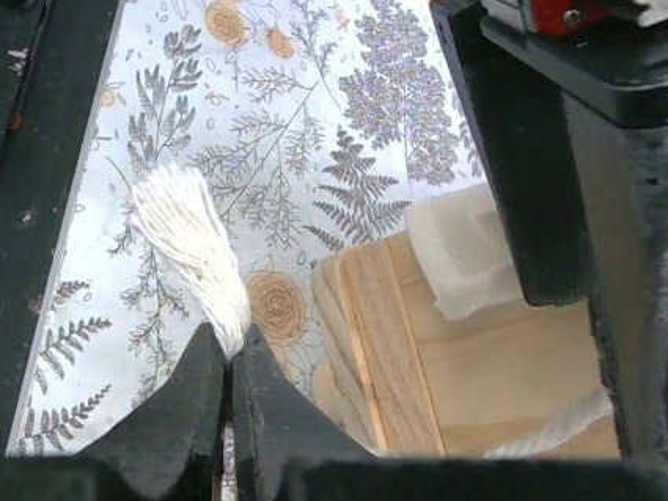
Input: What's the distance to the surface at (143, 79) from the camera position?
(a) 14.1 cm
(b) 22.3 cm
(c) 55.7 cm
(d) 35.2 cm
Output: (d)
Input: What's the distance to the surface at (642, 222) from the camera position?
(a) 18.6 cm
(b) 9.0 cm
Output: (b)
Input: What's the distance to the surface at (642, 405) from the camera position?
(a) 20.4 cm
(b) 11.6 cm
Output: (b)
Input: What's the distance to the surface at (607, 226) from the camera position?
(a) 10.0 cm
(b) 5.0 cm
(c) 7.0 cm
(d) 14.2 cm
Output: (a)
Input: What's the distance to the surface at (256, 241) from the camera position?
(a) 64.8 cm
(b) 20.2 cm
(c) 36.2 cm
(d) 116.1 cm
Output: (c)
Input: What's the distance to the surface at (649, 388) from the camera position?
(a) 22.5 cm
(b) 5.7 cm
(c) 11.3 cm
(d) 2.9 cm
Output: (c)
